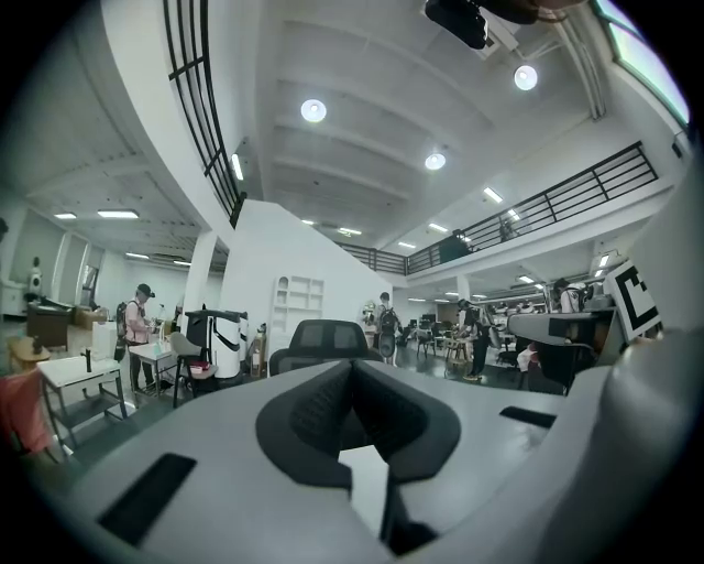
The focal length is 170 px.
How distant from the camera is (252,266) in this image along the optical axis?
3.299 meters

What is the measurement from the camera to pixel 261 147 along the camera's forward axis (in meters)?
3.755

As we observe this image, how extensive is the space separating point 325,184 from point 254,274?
497.7 cm

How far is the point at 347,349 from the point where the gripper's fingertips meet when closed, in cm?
69.0

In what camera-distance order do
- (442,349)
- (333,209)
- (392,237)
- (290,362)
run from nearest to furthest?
(290,362), (442,349), (333,209), (392,237)

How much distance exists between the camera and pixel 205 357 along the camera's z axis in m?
1.603

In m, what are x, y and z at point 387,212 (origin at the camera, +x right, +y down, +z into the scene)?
(1.815, -3.220, 7.780)

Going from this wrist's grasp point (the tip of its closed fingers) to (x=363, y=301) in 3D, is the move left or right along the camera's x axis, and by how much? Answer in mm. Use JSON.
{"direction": "right", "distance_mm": 319}

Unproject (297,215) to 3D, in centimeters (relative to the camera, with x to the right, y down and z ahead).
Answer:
(-271.8, -318.6, 803.8)

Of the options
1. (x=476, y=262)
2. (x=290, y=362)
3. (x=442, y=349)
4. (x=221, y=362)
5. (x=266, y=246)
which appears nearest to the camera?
(x=290, y=362)

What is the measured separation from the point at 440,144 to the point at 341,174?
3729 millimetres

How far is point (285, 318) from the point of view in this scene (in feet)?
10.402

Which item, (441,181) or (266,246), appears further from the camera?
(441,181)

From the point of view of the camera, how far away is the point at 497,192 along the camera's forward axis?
5077 mm

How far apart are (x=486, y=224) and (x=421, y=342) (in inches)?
183.86

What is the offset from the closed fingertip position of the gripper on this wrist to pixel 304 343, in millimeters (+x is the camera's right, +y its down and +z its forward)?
(-216, 240, 594)

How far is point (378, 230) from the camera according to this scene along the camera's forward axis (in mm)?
9214

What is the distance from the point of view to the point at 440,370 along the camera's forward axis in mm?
3461

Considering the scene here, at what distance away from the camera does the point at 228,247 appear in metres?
3.114

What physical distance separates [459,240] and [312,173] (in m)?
5.882

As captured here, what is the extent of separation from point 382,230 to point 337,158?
4817 mm

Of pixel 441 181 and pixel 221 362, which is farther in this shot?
pixel 441 181

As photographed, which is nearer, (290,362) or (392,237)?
(290,362)

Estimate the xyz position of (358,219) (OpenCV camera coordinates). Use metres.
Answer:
(0.378, -2.999, 8.372)

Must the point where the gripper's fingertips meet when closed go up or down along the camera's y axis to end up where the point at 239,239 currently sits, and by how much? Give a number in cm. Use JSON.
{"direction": "up", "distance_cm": 91.8}

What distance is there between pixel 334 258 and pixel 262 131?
4.125 metres

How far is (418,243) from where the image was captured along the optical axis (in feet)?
32.382
